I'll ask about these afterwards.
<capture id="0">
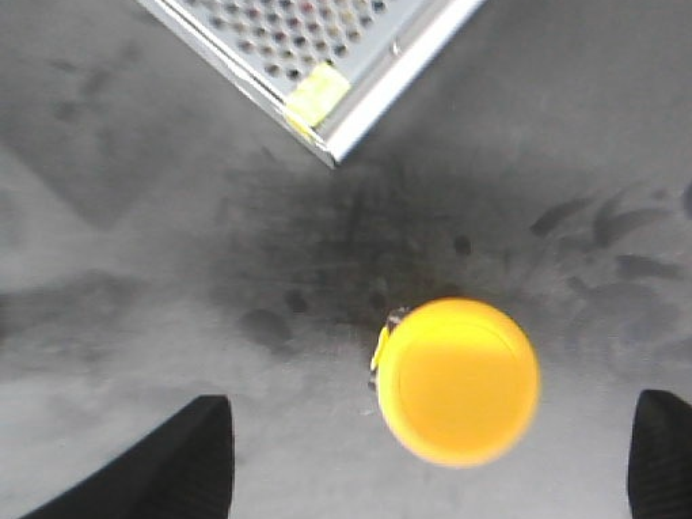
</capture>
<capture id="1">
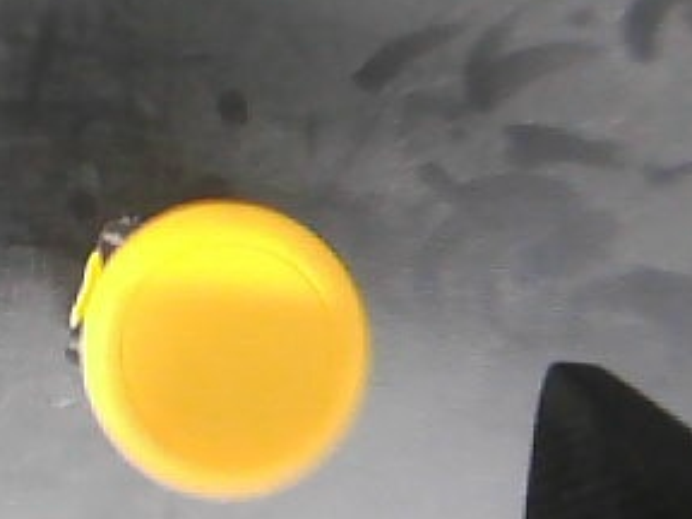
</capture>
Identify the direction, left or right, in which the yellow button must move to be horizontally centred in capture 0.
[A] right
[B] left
B

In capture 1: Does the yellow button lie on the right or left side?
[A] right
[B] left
B

